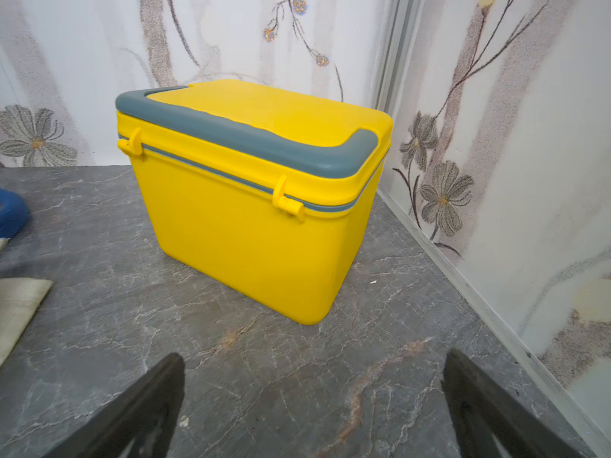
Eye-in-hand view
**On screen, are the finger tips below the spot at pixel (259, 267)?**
yes

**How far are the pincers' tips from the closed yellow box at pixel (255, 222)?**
0.123 m

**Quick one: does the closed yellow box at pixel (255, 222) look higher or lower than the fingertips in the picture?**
higher

